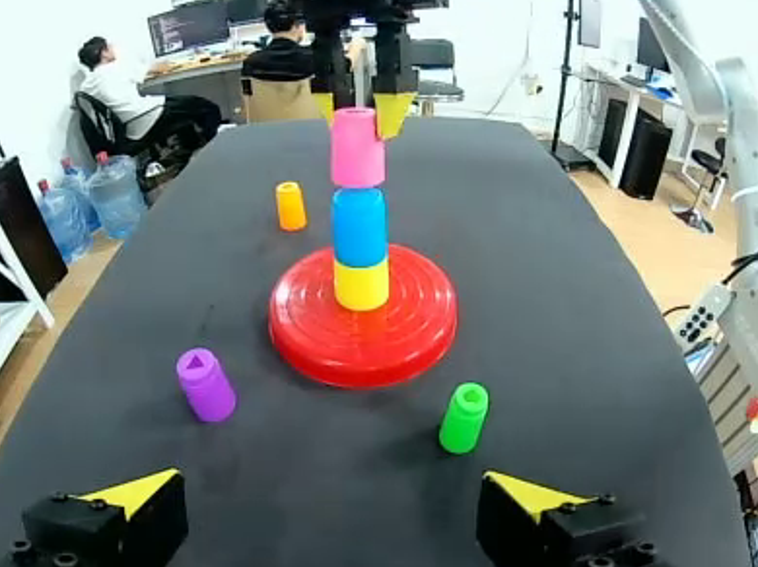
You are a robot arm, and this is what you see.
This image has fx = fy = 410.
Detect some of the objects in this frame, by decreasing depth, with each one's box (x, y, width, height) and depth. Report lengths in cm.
1. orange plastic cup: [276, 183, 31, 48]; 48.2 cm
2. red round plate: [270, 245, 187, 143]; 32.3 cm
3. purple plastic cup: [177, 348, 60, 75]; 28.5 cm
4. green plastic cup: [439, 383, 51, 71]; 24.1 cm

